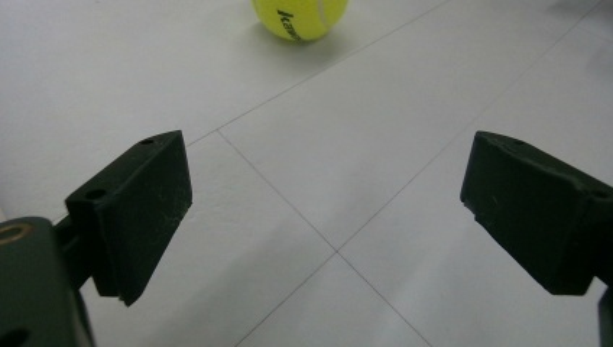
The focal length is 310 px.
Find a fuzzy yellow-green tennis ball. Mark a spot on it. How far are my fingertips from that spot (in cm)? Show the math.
Where the fingertips would meet: pixel (320, 159), depth: about 10.8 cm
Fuzzy yellow-green tennis ball: pixel (298, 19), depth: about 19.2 cm
Forward = object depth - fingertip depth = 19.2 - 10.8 = 8.4 cm
Right of the fingertips: about -1.0 cm
Down from the fingertips: about -9.0 cm
Straight-line distance = sqrt(forward^2 + right^2 + down^2) = sqrt(8.4^2 + (-1.0)^2 + (-9.0)^2) = 12.4 cm
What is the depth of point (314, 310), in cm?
12.2
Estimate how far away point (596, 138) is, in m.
0.20
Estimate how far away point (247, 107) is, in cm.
18.3
